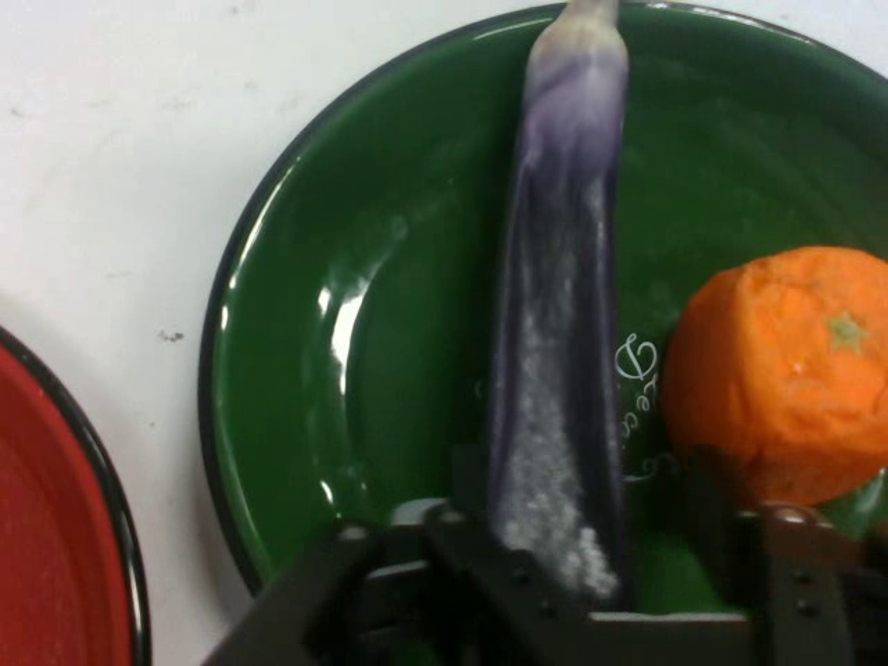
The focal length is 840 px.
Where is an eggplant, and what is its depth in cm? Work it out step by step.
Position in the image: (564, 276)
Edge pixels: (497, 302), (612, 301)
Size in pixels = sqrt((612 - 497)^2 + (302 - 301)^2) = 115 px
True size: about 2.8 cm
Distance = focal length * true size / size in pixels = 840 * 2.8 / 115 = 20.5 cm
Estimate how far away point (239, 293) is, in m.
0.227
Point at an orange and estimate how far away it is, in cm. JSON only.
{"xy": [783, 375], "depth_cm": 18.9}
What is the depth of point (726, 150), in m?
0.258
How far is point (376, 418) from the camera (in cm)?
24.1
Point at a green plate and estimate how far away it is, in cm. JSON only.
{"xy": [346, 333], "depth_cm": 24.8}
